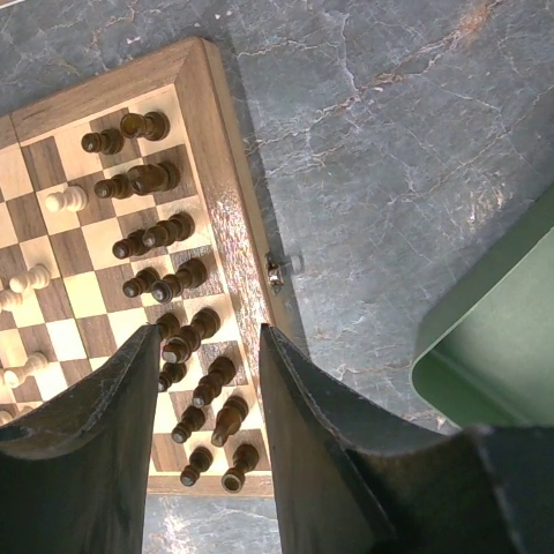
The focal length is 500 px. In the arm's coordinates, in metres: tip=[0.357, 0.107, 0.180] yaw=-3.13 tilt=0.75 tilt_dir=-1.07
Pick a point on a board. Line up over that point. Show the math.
Board: at (79, 317)
Where the gripper would land: (323, 246)
Offset right in the picture: about -0.165 m
Offset up in the picture: about -0.058 m
Picture right, in the arm's axes = (cos(yaw), sin(yaw)) = (cos(-3.13), sin(-3.13)) = (-1.000, -0.012)
Picture up, in the arm's axes = (-sin(yaw), cos(yaw)) = (0.012, -1.000)
Move = offset right * picture right + offset up * picture up = -0.165 * (-1.000, -0.012) + (-0.058) * (0.012, -1.000) = (0.164, 0.060) m
New position = tip + move = (0.357, 0.107) + (0.164, 0.060) = (0.521, 0.167) m
Distance to move = sqrt(0.164^2 + 0.060^2) = 0.175 m
Lined up before the move (within 0.02 m)? 0.175 >= 0.02, so no
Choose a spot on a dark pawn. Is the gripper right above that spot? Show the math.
Dark pawn: at (246, 455)
Where the gripper would land: (323, 246)
Offset right in the picture: about -0.039 m
Offset up in the picture: about -0.135 m
Picture right, in the arm's axes = (cos(yaw), sin(yaw)) = (cos(-3.13), sin(-3.13)) = (-1.000, -0.012)
Picture up, in the arm's axes = (-sin(yaw), cos(yaw)) = (0.012, -1.000)
Move = offset right * picture right + offset up * picture up = -0.039 * (-1.000, -0.012) + (-0.135) * (0.012, -1.000) = (0.037, 0.135) m
New position = tip + move = (0.357, 0.107) + (0.037, 0.135) = (0.394, 0.242) m
Distance to move = sqrt(0.037^2 + 0.135^2) = 0.140 m
Lined up (within 0.02 m)? 0.140 >= 0.02, so no
